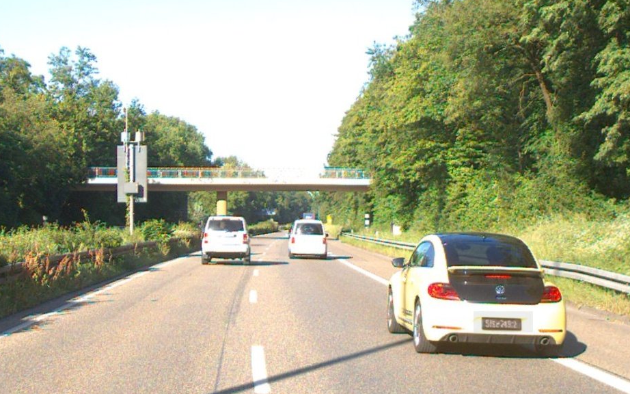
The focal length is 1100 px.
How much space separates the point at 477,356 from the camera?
1340 centimetres

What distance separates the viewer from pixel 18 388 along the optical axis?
32.5 ft

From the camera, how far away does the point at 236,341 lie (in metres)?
14.4

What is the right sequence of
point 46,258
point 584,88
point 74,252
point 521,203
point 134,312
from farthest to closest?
point 521,203 > point 584,88 > point 74,252 > point 46,258 > point 134,312

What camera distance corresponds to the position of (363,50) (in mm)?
67584

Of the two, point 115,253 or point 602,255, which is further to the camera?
point 115,253

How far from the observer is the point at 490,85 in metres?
48.6

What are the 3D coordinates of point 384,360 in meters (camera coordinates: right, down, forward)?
(0.80, 1.80, 12.84)

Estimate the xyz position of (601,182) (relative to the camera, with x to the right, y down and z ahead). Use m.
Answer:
(10.66, -0.49, 42.32)

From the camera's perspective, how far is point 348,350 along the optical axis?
13.6 m

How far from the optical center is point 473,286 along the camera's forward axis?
12.6 meters

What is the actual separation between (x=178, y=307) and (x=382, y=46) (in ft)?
163

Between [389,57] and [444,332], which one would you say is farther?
[389,57]

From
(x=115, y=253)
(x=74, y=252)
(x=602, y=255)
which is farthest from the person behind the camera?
(x=115, y=253)

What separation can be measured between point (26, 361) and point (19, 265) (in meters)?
7.67

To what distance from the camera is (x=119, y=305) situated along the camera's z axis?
64.8 ft

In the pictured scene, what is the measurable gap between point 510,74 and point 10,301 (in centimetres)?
3240

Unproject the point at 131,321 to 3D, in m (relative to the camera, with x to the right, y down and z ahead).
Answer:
(-2.83, 1.82, 16.85)

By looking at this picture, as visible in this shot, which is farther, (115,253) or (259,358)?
(115,253)

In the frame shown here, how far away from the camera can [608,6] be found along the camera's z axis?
30.1 metres

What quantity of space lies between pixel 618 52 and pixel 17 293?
17038 millimetres

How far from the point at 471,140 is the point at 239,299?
118 feet

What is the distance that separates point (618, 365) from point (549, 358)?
79 centimetres
